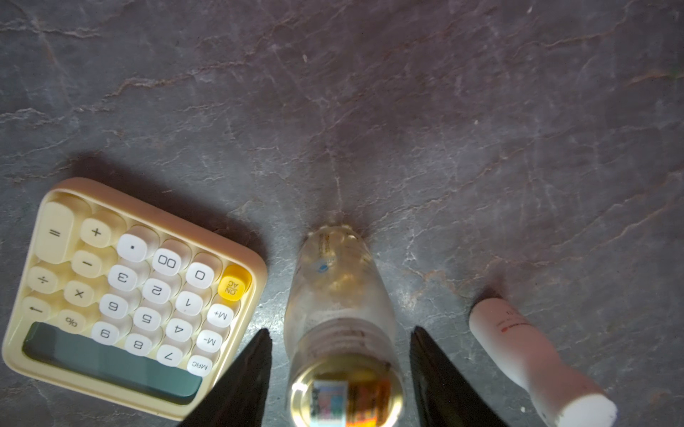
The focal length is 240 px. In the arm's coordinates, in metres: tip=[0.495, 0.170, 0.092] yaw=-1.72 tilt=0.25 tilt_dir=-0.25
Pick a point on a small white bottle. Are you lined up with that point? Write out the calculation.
Small white bottle: at (571, 402)
Going straight down, the gripper lands at: (335, 344)
Gap right in the picture ≈ 0.113 m
Gap up in the picture ≈ -0.040 m
Picture right, in the arm's axes = (cos(yaw), sin(yaw)) = (cos(-1.72), sin(-1.72)) = (-0.149, -0.989)
Picture up, in the arm's axes = (-sin(yaw), cos(yaw)) = (0.989, -0.149)
Move = gap right * picture right + gap up * picture up = 0.113 * (-0.149, -0.989) + (-0.040) * (0.989, -0.149) = (-0.056, -0.106) m
New position = tip + move = (0.495, 0.170) + (-0.056, -0.106) = (0.439, 0.064) m
Distance to move = sqrt((-0.056)^2 + (-0.106)^2) = 0.120 m
Lined up (within 0.02 m)? 0.120 >= 0.02, so no
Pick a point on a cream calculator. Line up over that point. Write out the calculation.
Cream calculator: at (139, 294)
Going straight down, the gripper lands at: (335, 344)
Gap right in the picture ≈ -0.113 m
Gap up in the picture ≈ -0.007 m, after correcting for the viewing angle (in raw pixels, the point is above the landing spot)
Picture right, in the arm's axes = (cos(yaw), sin(yaw)) = (cos(-1.72), sin(-1.72)) = (-0.149, -0.989)
Picture up, in the arm's axes = (-sin(yaw), cos(yaw)) = (0.989, -0.149)
Move = gap right * picture right + gap up * picture up = -0.113 * (-0.149, -0.989) + (-0.007) * (0.989, -0.149) = (0.010, 0.113) m
New position = tip + move = (0.495, 0.170) + (0.010, 0.113) = (0.505, 0.283) m
Distance to move = sqrt(0.010^2 + 0.113^2) = 0.113 m
Already lined up (within 0.02 m)? 0.113 >= 0.02, so no
